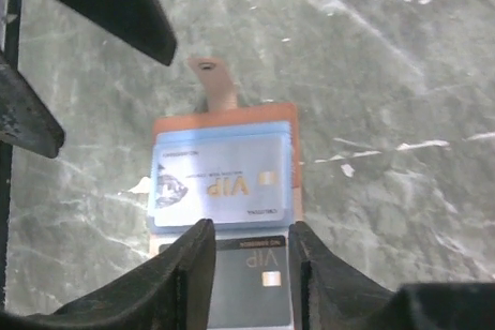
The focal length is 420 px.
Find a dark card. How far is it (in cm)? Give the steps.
Pixel: (251, 295)
Opposite edges: (244, 237), (250, 328)
Size in pixels = sqrt((250 - 244)^2 + (328 - 237)^2) = 91 px
Actual size ≈ 5.5 cm
Distance from the camera = focal length * actual size / size in pixels = 420 * 5.5 / 91 = 25.4 cm
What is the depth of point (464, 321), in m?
0.032
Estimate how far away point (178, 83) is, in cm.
31.2
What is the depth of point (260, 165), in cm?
27.0
